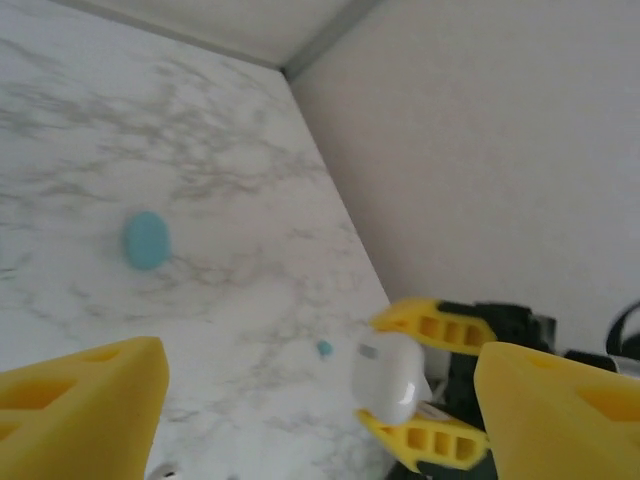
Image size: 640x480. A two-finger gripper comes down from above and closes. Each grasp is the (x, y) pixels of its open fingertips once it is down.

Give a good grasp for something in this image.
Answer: [[112, 243], [169, 243]]

